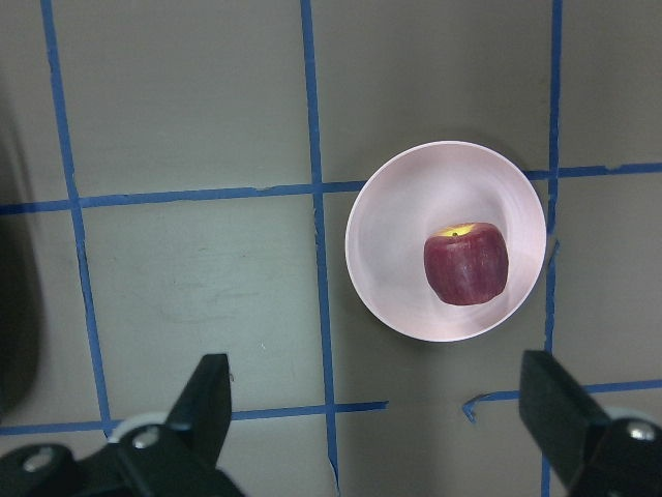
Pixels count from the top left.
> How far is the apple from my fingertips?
27.9 centimeters
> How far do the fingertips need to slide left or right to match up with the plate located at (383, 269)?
2.6 centimeters right
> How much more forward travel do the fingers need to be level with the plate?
32.8 centimeters
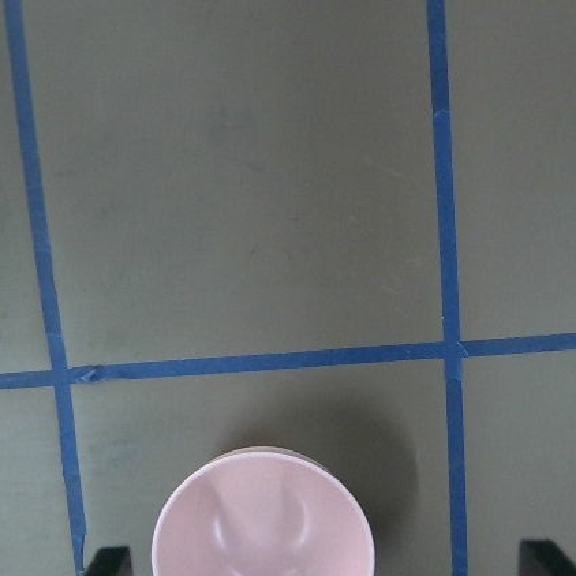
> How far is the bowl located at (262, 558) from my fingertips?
24.5 centimeters
